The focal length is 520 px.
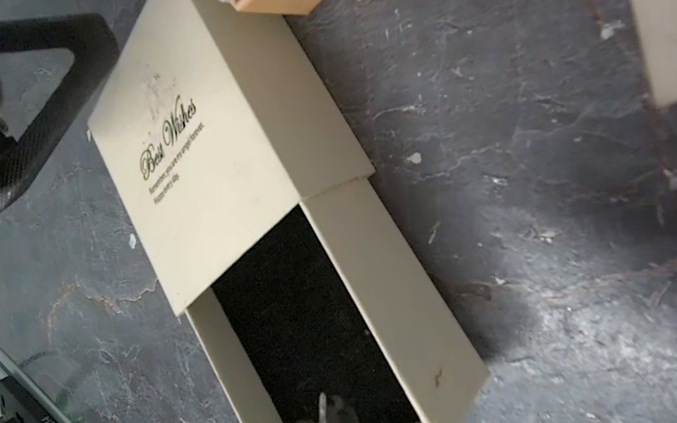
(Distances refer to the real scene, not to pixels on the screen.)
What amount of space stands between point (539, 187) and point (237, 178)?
0.08 metres

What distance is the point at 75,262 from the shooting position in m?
0.32

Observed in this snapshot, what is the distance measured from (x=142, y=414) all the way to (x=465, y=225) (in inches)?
9.19

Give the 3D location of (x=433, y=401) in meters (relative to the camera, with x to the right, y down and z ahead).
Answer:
(0.023, 0.043, 0.134)

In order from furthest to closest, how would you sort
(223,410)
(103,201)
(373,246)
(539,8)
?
(103,201) → (223,410) → (373,246) → (539,8)

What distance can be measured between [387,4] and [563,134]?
0.06 metres

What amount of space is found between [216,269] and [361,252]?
0.05 metres

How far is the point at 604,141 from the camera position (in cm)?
12.2

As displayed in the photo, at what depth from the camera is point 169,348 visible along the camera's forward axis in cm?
26.6

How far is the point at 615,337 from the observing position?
13.1 centimetres

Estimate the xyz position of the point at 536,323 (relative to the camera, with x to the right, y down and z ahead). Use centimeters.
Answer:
(5.1, 2.7, 14.2)

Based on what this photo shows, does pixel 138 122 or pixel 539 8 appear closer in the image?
pixel 539 8

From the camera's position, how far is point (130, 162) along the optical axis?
18.3cm

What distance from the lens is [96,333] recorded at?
0.32 m

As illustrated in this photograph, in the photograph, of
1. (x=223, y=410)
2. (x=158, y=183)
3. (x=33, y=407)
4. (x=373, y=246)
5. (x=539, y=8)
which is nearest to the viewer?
(x=539, y=8)

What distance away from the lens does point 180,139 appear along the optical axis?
0.532 ft

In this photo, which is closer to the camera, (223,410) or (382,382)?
(382,382)

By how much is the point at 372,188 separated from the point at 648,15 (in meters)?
0.09

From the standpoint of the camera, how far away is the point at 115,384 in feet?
1.03

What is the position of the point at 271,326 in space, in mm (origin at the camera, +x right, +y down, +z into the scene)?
(-24, 36, 184)

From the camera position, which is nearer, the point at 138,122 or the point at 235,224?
the point at 235,224

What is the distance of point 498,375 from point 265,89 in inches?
3.94

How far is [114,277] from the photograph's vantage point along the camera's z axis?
289 millimetres
